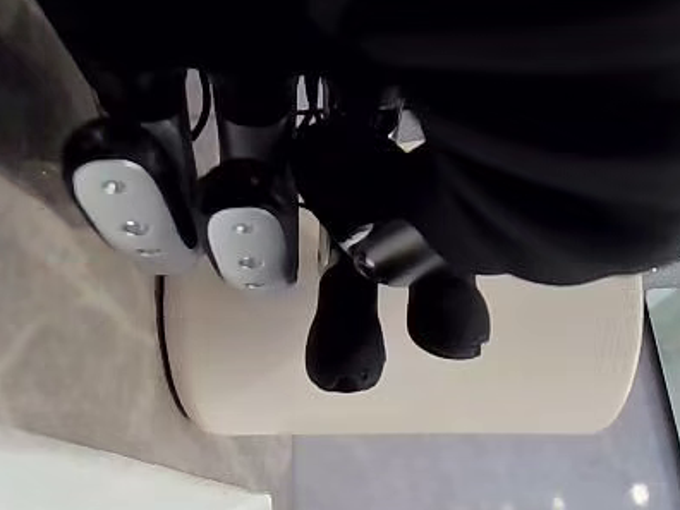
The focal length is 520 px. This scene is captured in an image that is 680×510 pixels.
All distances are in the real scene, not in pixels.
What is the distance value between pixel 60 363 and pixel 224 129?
0.067m

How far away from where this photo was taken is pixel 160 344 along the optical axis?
6.32 inches

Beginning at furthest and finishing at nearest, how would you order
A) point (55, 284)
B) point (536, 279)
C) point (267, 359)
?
1. point (267, 359)
2. point (55, 284)
3. point (536, 279)

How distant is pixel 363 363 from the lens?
0.343ft

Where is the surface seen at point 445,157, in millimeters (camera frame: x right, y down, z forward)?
(15, -13, 74)

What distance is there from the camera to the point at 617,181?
6.2cm

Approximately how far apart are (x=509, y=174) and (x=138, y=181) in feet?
0.193

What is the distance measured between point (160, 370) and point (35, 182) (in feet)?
0.239

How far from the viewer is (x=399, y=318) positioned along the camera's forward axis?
5.76 inches

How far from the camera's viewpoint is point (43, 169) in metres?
0.111

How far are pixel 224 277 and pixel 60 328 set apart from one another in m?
0.040

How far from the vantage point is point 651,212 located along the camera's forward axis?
0.066 metres

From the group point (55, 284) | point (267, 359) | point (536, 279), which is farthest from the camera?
point (267, 359)

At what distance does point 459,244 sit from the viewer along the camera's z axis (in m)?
0.088

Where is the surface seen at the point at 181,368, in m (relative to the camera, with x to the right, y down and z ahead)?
(-0.049, 0.035, 0.156)

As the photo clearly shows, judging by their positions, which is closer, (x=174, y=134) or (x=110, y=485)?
(x=174, y=134)

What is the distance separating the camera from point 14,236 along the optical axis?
10.2 cm

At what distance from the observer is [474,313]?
97 mm

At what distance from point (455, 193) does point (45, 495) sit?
0.100 m

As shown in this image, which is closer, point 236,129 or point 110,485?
point 236,129

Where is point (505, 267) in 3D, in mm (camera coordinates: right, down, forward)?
(28, 2, 88)

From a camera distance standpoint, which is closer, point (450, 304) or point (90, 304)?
point (450, 304)

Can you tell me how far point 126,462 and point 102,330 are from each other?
3.4 cm
